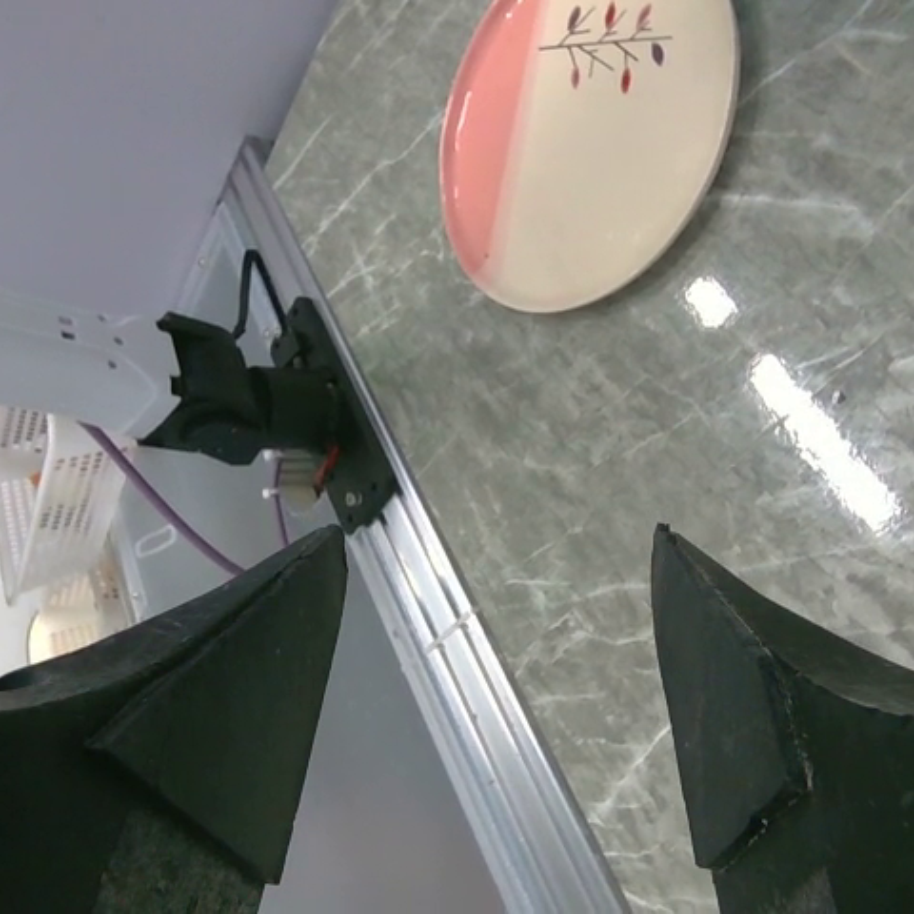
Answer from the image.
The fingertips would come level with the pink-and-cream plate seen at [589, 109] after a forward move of thirty-two centimetres.
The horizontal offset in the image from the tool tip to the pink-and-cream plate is four centimetres to the right.
